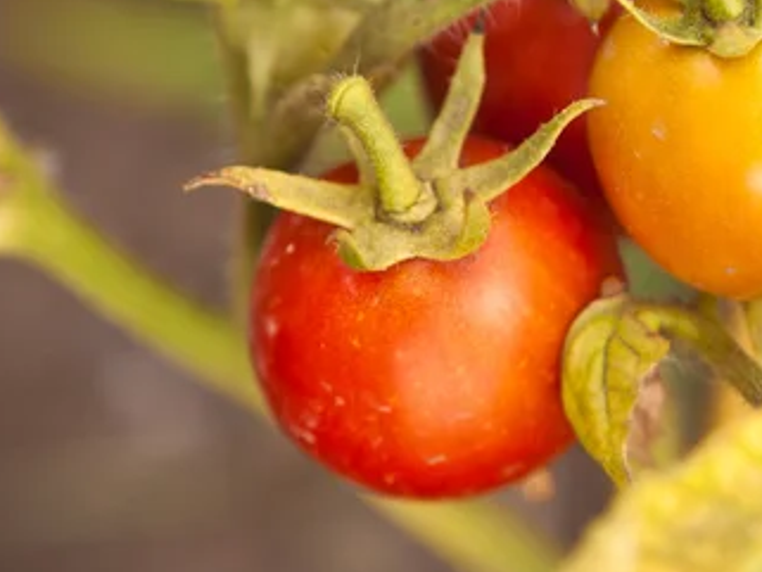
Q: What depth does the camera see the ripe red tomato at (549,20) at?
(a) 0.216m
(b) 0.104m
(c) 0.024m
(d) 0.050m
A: a
